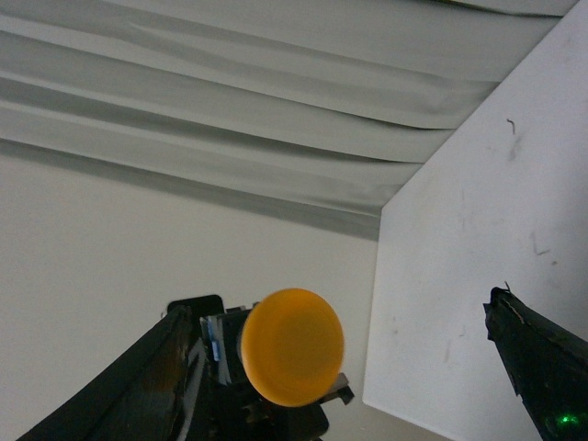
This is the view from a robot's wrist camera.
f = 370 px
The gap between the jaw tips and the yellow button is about 0.025 m.
